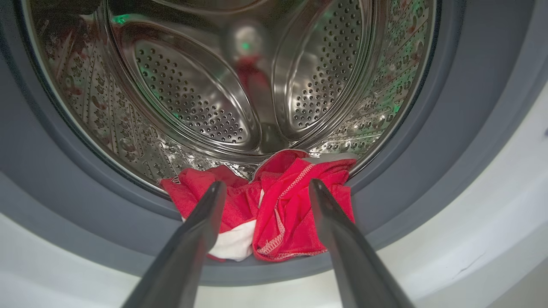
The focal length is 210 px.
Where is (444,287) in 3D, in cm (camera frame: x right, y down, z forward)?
(16.6, 12.0, 19.7)

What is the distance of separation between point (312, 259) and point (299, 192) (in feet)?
0.210

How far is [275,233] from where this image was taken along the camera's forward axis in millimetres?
190

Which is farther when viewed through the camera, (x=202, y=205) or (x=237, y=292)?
(x=237, y=292)

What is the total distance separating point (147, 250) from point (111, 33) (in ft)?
1.364

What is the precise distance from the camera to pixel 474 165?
13.3 centimetres

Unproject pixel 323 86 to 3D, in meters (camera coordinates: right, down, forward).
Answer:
(0.105, -0.168, 0.446)

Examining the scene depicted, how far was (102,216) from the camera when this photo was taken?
0.156 m

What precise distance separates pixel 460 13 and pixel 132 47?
0.489 metres

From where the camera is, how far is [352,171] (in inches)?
9.02

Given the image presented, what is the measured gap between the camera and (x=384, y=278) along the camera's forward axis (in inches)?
2.34

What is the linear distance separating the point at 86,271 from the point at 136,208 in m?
0.059

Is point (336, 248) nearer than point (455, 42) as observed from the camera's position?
Yes

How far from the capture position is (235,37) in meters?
0.390

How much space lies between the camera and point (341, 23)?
14.88 inches

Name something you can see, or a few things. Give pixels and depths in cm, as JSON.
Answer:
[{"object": "steel drum", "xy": [192, 93], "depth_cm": 45.0}, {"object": "clothes", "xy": [283, 214], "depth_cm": 20.3}, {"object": "grey seal", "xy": [107, 214], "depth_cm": 16.1}, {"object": "washing machine", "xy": [471, 222], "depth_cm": 17.2}]

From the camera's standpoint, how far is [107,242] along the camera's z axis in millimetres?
148

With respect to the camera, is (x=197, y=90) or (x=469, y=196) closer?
(x=469, y=196)
